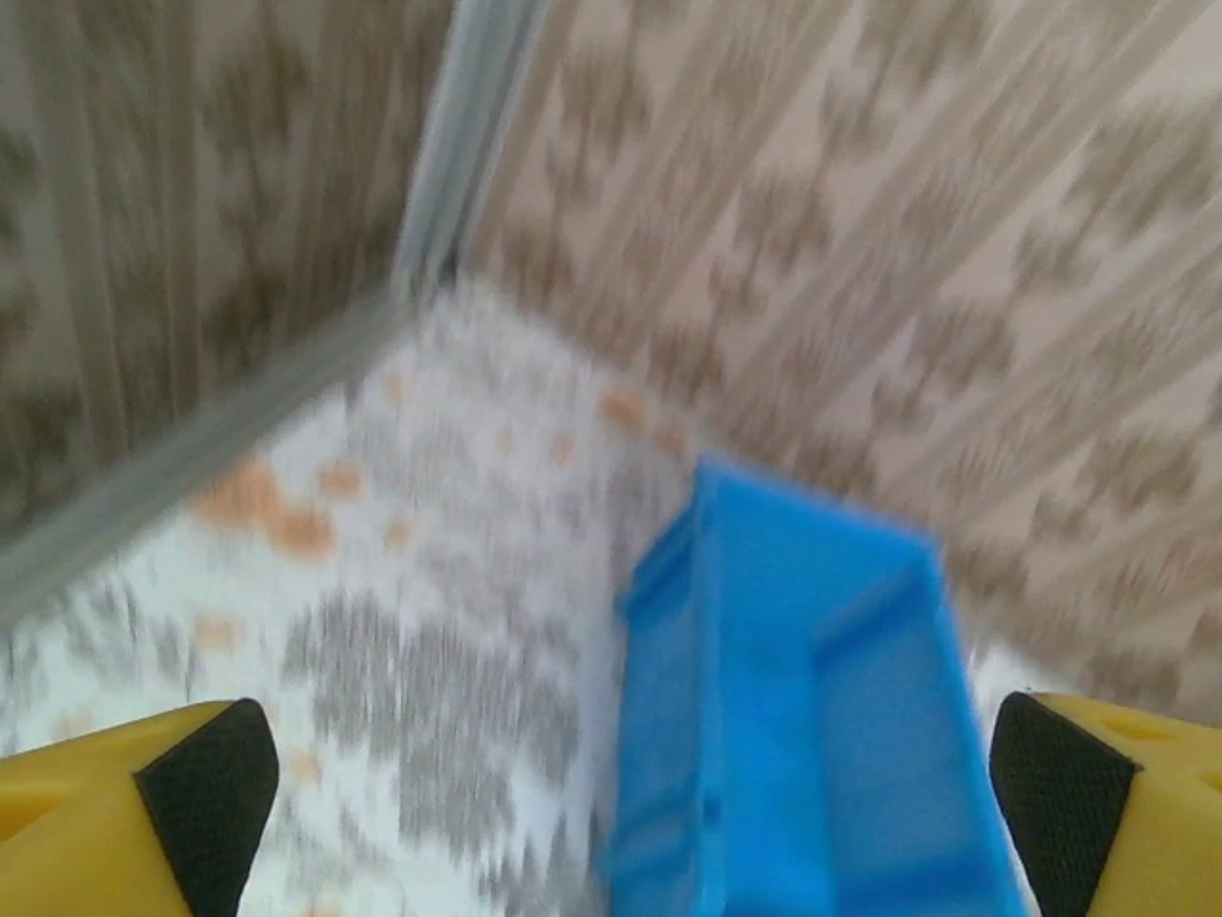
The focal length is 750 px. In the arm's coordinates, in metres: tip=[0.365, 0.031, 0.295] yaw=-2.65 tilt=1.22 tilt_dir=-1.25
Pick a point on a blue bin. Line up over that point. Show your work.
Blue bin: at (804, 778)
Where the gripper would land: below the image
Error right in the image ≈ 0.236 m
Error up in the image ≈ 0.108 m
Image right, in the arm's axes = (cos(yaw), sin(yaw)) = (cos(-2.65), sin(-2.65)) = (-0.882, -0.472)
Image up, in the arm's axes = (-sin(yaw), cos(yaw)) = (0.472, -0.882)
Move = error right × image right + error up × image up = 0.236 × (-0.882, -0.472) + 0.108 × (0.472, -0.882) = (-0.157, -0.207) m
New position = tip + move = (0.365, 0.031) + (-0.157, -0.207) = (0.208, -0.176) m
Length of the move = √((-0.157)² + (-0.207)²) = 0.260 m
Lined up already (within 0.02 m)? 0.260 ≥ 0.02, so no
